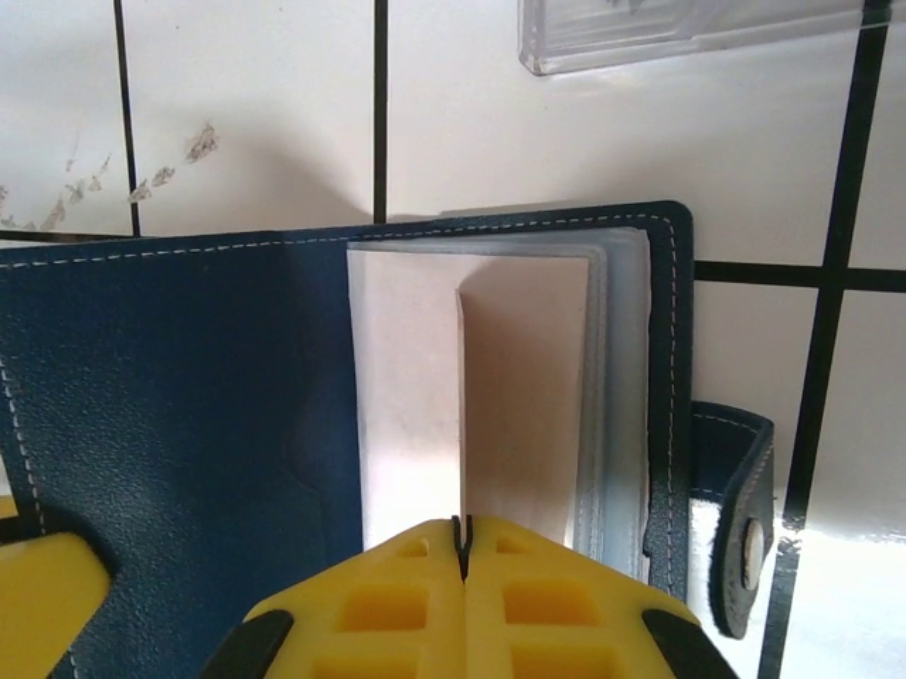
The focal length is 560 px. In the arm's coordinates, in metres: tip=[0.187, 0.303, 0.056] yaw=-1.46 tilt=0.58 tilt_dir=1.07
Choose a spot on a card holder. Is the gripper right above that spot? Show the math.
Card holder: at (177, 371)
Spot straight below the gripper: (535, 483)
Offset right in the picture ≈ -0.065 m
Offset up in the picture ≈ 0.026 m
Picture right, in the arm's axes = (cos(yaw), sin(yaw)) = (cos(-1.46), sin(-1.46)) = (0.111, -0.994)
Picture up, in the arm's axes = (-sin(yaw), cos(yaw)) = (0.994, 0.111)
Move = offset right * picture right + offset up * picture up = -0.065 * (0.111, -0.994) + 0.026 * (0.994, 0.111) = (0.019, 0.067) m
New position = tip + move = (0.187, 0.303) + (0.019, 0.067) = (0.206, 0.370) m
Length of the move = sqrt(0.019^2 + 0.067^2) = 0.070 m
Lined up (within 0.02 m)? 0.070 >= 0.02, so no
